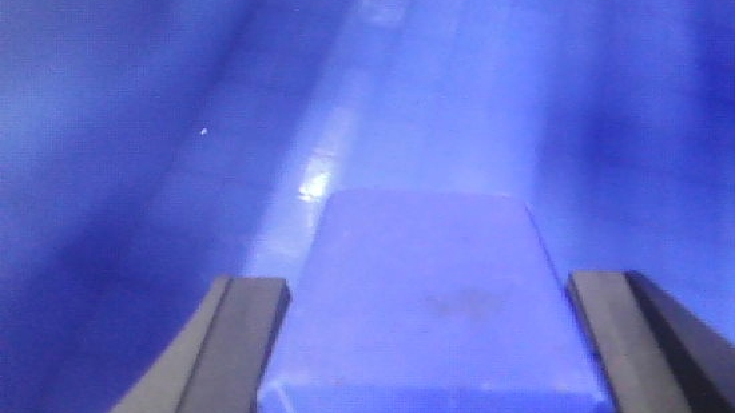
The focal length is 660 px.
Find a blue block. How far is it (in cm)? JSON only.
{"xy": [432, 358], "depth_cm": 8.2}
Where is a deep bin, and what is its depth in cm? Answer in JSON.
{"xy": [598, 34], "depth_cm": 41.7}
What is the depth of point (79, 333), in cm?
29.0
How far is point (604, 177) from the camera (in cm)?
35.6
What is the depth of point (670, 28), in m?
0.423
